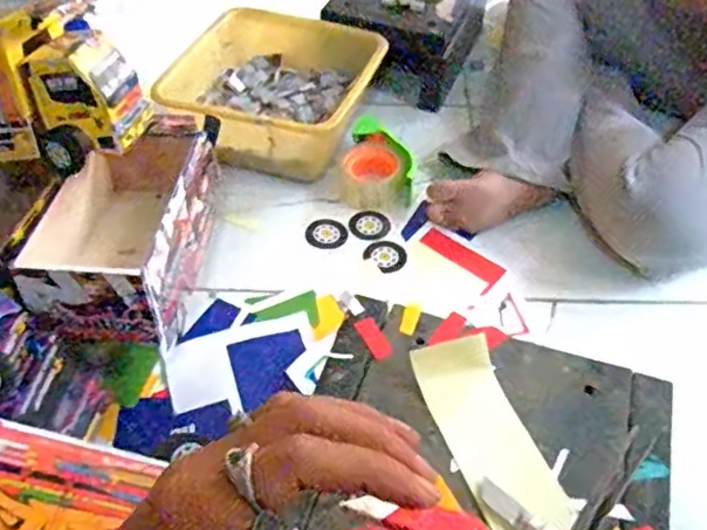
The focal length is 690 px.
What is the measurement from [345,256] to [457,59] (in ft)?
1.26

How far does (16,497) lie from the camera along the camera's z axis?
1.588 feet

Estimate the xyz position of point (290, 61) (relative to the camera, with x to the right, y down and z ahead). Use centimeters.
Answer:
(-9.7, -31.7, 107.5)

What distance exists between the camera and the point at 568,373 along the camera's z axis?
0.56 m

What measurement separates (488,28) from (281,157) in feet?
1.71

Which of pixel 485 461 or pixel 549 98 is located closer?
pixel 485 461

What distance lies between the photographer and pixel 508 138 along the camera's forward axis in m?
0.98

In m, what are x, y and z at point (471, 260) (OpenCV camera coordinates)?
(0.155, -0.006, 0.915)

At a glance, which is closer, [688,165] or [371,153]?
[688,165]

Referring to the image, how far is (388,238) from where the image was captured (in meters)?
0.93

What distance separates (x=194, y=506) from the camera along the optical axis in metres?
0.24

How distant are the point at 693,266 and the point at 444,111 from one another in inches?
17.20

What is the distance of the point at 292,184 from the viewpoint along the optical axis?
39.59 inches

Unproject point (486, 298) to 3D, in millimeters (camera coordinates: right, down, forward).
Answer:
(166, 42, 870)

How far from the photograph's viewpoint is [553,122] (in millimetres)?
981

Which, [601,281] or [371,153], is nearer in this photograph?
[601,281]

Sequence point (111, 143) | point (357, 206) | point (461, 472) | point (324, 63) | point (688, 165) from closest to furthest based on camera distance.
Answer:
point (461, 472), point (111, 143), point (688, 165), point (357, 206), point (324, 63)

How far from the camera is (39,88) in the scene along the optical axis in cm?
69.1

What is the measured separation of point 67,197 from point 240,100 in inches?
14.99

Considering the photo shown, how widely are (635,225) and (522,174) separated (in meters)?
0.16

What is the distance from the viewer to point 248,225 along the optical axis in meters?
0.98

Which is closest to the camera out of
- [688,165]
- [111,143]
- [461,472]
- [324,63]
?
[461,472]

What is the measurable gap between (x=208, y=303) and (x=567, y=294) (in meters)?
0.45
